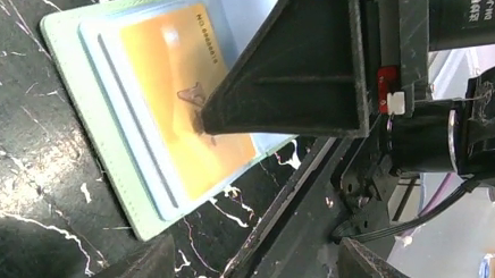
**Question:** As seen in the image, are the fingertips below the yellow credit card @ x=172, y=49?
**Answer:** yes

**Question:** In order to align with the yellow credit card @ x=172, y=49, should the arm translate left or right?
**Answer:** left

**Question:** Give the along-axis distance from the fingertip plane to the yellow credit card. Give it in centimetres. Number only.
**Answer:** 10.6

